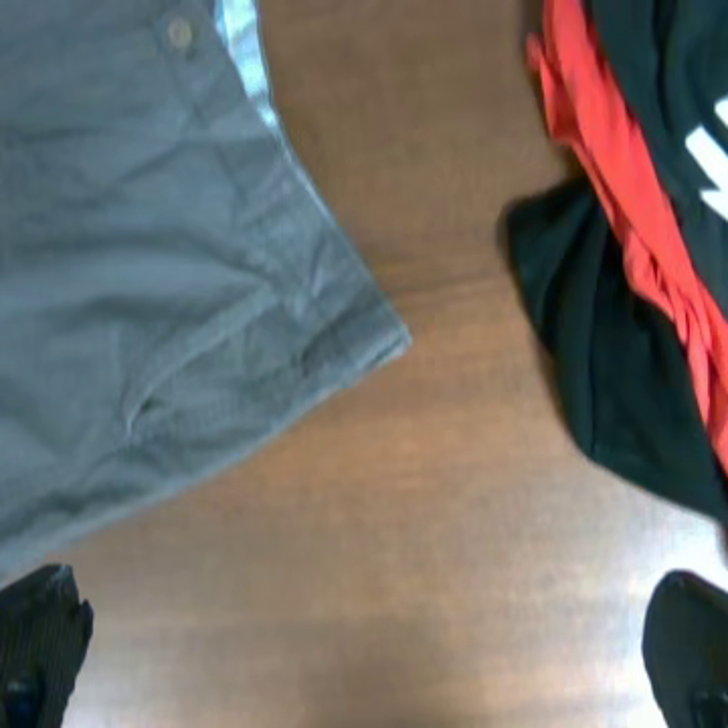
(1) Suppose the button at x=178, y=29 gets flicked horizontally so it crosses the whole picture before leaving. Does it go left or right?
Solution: right
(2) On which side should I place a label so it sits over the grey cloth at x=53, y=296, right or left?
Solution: left
